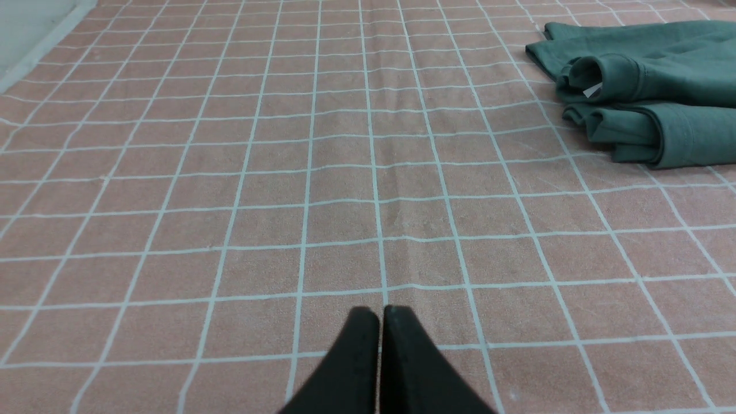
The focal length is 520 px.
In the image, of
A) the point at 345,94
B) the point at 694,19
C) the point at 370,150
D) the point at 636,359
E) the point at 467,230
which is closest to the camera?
the point at 636,359

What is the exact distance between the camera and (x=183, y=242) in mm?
325

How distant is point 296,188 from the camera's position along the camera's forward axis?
363 millimetres

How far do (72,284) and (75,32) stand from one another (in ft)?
1.319

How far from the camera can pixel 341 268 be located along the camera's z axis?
0.305 metres

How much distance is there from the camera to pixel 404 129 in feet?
1.375

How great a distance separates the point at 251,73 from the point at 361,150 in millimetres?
170

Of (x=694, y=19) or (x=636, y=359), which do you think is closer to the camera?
(x=636, y=359)

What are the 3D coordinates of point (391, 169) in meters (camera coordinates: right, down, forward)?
(0.015, -0.032, 0.377)

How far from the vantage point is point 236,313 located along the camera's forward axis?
282mm

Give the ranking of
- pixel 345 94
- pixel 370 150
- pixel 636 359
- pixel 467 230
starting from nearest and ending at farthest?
pixel 636 359
pixel 467 230
pixel 370 150
pixel 345 94

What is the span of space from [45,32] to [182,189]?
1.244ft

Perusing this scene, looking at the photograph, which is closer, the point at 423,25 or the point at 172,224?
the point at 172,224

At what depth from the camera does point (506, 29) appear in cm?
57.0

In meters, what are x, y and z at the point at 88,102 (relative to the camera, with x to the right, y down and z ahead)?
(-0.249, -0.099, 0.462)

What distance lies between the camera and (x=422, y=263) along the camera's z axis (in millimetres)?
306

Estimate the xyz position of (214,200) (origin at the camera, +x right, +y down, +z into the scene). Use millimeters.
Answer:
(-106, -9, 355)

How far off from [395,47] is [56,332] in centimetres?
40.2

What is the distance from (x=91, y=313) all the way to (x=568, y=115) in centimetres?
36.1

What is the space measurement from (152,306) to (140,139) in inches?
7.09

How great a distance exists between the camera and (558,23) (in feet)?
1.837

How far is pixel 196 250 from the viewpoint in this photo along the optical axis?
319 mm

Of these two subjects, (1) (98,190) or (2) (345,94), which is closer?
(1) (98,190)
